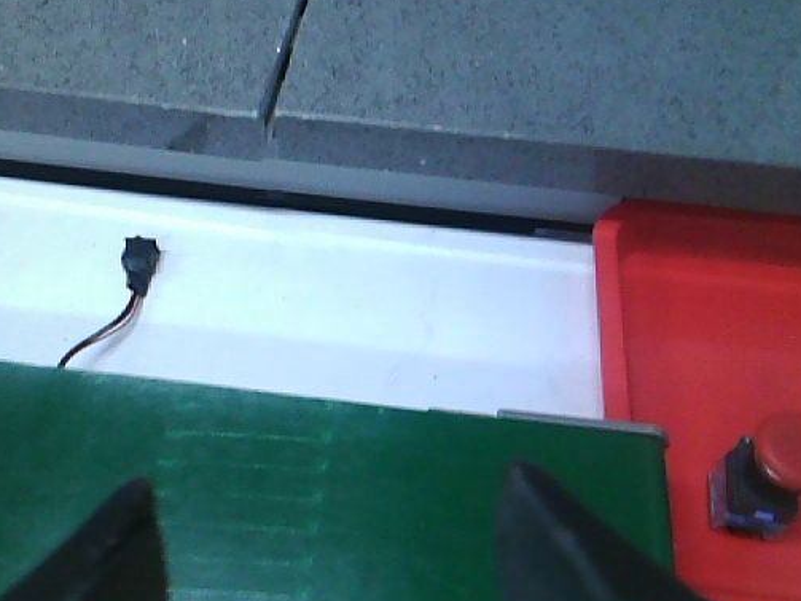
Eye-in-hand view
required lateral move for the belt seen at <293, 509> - left
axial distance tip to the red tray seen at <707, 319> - 33 centimetres
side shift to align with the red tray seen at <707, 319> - 23 centimetres right
